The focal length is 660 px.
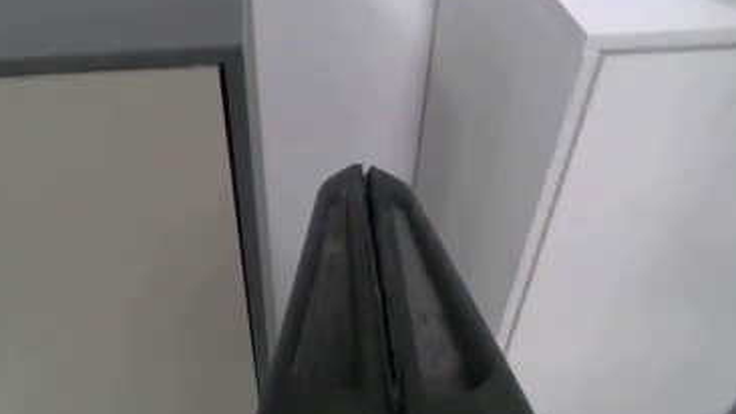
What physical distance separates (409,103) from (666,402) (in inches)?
14.79

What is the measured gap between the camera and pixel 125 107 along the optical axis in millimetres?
332

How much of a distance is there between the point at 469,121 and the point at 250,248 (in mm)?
227

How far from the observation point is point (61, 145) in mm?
340

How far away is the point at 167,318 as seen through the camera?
0.445 meters

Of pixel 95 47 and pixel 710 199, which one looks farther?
pixel 710 199

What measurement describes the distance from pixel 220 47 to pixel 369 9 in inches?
12.52

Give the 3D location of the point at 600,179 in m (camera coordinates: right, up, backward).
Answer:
(0.140, 0.016, -0.411)

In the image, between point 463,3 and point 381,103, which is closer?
point 463,3

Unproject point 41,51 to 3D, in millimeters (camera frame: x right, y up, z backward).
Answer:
(-163, 78, -315)

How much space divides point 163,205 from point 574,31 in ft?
0.811

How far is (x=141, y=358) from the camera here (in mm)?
471

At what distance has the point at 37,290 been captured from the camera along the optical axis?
0.409 meters

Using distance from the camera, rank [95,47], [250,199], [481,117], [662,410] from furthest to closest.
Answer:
1. [662,410]
2. [481,117]
3. [250,199]
4. [95,47]

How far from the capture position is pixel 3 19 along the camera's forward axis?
33.9cm

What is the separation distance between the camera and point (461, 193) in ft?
1.897

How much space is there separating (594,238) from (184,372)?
1.020ft

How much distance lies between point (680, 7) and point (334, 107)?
37.1 centimetres

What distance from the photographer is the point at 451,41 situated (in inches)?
22.99

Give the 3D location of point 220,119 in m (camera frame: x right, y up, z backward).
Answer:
(-0.079, 0.047, -0.345)

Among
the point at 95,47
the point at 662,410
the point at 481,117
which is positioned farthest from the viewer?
the point at 662,410

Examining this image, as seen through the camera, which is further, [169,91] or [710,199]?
[710,199]

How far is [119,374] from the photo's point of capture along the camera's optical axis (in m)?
0.480
